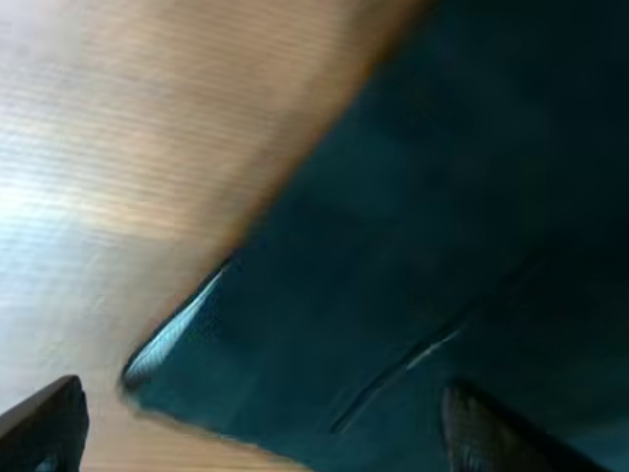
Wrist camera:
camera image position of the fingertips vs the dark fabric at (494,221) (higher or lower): lower
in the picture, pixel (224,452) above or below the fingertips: below
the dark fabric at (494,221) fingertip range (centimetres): 11.2
